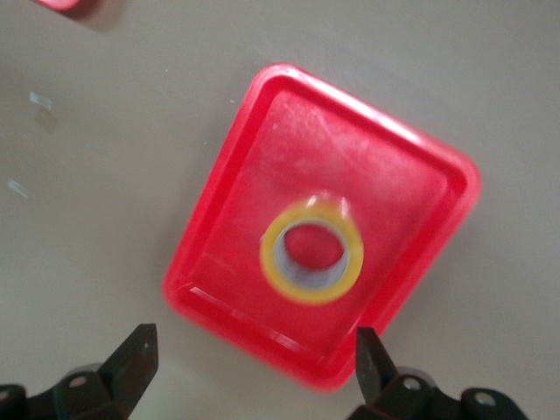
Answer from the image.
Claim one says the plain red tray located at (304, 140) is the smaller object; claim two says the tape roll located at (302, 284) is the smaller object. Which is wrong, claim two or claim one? claim one
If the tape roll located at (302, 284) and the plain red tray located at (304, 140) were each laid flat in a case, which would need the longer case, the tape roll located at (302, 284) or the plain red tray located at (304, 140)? the plain red tray
